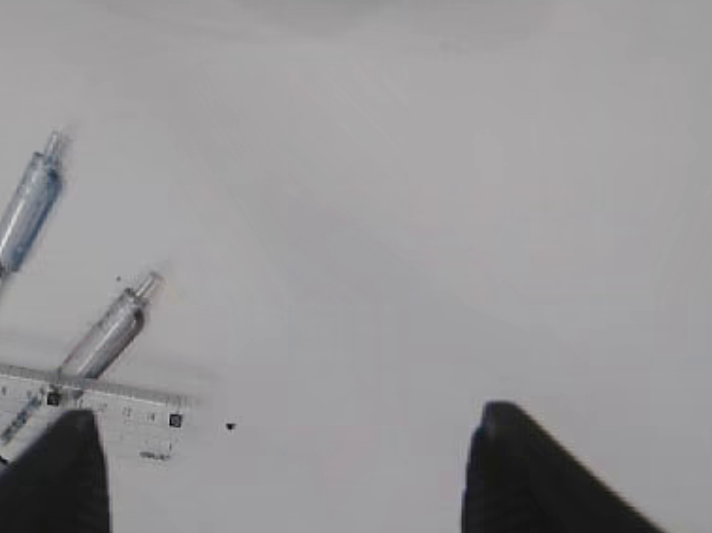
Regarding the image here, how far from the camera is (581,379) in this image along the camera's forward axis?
1.303ft

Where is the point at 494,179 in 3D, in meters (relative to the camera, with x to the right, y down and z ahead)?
(0.059, -0.037, 0.397)

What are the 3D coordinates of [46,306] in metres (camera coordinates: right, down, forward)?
(-0.130, 0.017, 0.382)

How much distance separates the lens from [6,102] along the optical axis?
383 mm

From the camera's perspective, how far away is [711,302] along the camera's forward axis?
402mm

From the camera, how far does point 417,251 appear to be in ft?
1.292

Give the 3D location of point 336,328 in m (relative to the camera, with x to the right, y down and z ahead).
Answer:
(-0.008, 0.026, 0.391)

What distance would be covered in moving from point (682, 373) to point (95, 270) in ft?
0.820

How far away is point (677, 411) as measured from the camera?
0.399 meters

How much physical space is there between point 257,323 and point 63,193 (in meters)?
0.099

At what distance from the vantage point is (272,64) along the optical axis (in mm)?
391

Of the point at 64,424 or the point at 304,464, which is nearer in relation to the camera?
the point at 64,424

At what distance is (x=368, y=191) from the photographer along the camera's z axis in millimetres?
393

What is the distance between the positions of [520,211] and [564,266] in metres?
0.029

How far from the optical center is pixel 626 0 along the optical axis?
402 millimetres

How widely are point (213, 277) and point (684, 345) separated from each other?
199 millimetres

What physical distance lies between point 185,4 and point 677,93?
0.212m

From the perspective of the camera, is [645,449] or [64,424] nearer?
[64,424]

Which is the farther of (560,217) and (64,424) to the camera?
(560,217)

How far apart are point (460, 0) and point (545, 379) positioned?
16.5 centimetres

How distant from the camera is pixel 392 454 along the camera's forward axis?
39.1 cm
